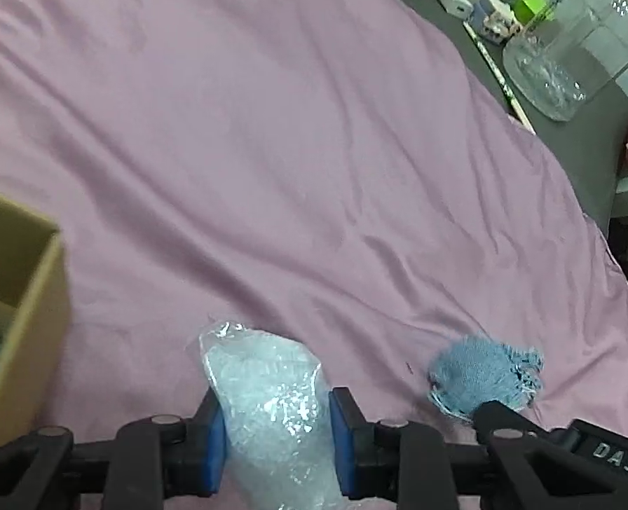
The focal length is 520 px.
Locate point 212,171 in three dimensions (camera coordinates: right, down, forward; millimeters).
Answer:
(-53, -45, 272)

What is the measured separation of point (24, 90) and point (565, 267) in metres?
0.390

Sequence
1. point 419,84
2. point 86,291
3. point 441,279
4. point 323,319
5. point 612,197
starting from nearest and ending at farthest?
point 86,291 < point 323,319 < point 441,279 < point 419,84 < point 612,197

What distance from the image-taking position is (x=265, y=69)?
0.315 m

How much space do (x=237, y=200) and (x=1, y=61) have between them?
15.5 cm

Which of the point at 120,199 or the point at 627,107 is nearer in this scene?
the point at 120,199

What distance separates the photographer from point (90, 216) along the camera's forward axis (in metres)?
0.231

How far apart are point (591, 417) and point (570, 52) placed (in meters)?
0.387

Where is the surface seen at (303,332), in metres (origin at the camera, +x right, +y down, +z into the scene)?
(-0.005, 0.038, 0.253)

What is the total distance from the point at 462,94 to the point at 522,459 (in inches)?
14.04

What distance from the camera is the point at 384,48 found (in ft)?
1.239

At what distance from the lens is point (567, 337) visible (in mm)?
353

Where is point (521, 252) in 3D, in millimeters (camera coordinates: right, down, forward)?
(154, -3, 367)

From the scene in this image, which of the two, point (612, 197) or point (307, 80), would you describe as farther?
point (612, 197)

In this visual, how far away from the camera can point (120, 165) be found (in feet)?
0.800

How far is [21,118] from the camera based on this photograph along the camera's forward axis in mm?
228

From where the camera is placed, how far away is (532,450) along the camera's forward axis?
3.42 inches

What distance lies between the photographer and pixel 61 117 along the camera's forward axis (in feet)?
0.783

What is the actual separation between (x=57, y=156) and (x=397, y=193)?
0.658 ft

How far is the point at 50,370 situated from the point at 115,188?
0.315 feet

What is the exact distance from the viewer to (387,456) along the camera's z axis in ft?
0.332

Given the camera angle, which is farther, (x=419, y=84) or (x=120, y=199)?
(x=419, y=84)

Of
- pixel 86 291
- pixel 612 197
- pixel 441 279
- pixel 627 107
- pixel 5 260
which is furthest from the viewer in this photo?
pixel 627 107
